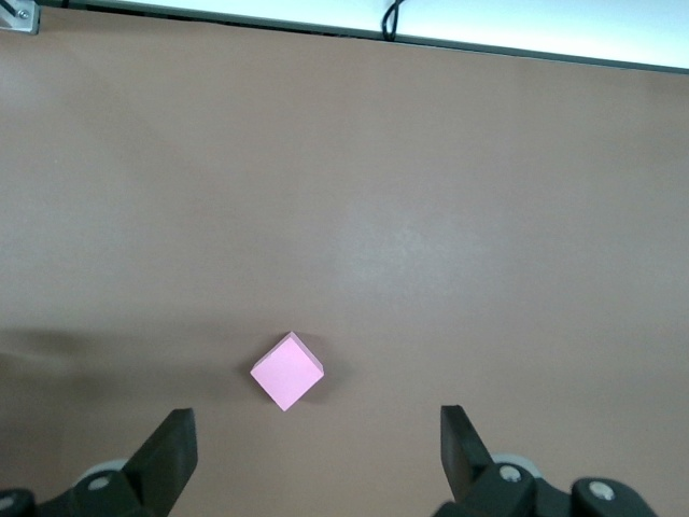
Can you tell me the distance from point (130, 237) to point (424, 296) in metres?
0.382

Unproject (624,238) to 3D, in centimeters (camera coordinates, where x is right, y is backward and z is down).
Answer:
(38.3, -57.0, -3.0)

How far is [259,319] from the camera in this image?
20.90 inches

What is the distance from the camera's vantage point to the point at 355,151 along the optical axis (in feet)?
1.789

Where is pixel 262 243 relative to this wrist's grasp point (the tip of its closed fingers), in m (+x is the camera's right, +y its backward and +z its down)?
(-0.098, -0.370, -0.080)

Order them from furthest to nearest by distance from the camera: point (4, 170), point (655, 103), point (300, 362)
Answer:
point (655, 103)
point (4, 170)
point (300, 362)

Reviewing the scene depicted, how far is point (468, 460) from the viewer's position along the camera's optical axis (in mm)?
115

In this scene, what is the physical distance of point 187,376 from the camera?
1.713ft

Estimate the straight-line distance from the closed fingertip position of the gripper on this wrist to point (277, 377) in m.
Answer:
0.324

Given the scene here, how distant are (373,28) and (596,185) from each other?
0.372m

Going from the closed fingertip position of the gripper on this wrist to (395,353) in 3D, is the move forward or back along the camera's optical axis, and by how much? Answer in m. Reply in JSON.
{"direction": "forward", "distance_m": 0.379}

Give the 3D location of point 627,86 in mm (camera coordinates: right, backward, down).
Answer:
(391, -576, -243)

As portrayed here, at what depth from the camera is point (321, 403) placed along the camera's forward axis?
0.534 m

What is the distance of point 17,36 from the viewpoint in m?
0.516

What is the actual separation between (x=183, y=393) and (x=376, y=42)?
0.519 meters

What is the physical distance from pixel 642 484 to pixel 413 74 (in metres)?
0.635

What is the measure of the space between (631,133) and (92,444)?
0.822 meters

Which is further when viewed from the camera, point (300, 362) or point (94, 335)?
point (94, 335)

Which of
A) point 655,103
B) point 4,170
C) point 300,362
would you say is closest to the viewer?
point 300,362

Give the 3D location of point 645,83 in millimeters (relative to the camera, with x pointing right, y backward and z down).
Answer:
(418, -578, -248)

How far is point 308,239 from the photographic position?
0.538 meters

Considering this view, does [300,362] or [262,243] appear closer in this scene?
[300,362]

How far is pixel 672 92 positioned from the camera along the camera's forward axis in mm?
581

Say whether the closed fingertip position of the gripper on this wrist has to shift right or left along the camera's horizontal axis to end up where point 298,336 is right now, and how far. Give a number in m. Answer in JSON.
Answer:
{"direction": "left", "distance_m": 0.051}

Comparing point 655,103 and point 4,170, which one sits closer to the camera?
point 4,170

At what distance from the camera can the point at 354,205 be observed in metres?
0.544

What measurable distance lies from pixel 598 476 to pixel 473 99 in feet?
1.761
